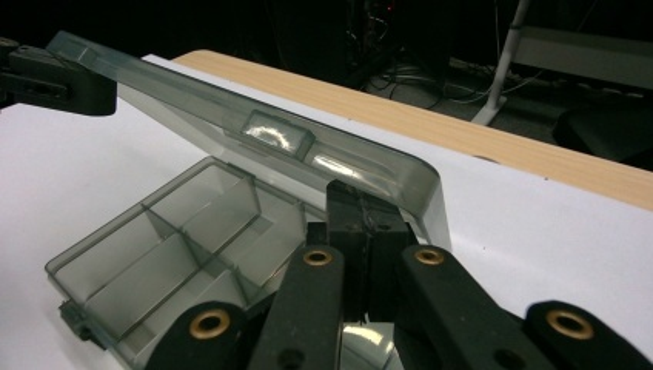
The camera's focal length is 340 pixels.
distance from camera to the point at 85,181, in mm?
320
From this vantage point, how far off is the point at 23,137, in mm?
382
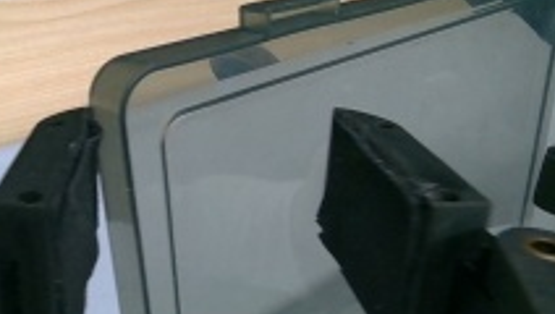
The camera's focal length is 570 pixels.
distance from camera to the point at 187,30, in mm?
332
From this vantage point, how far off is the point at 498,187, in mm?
228
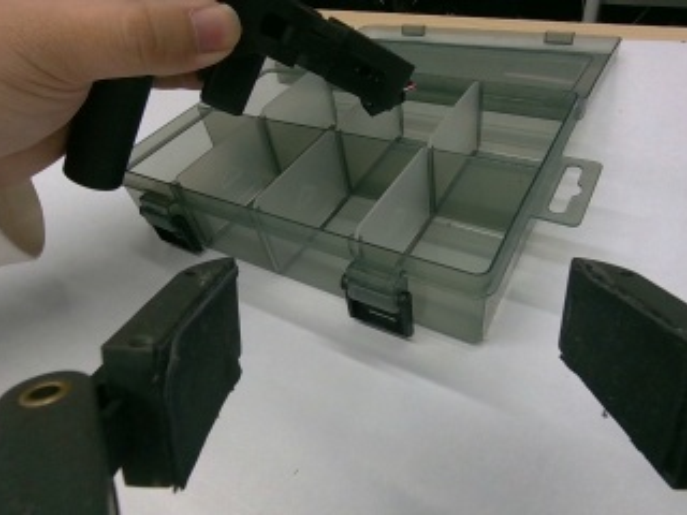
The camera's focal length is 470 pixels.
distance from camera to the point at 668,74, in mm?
288
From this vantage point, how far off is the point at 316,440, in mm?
161
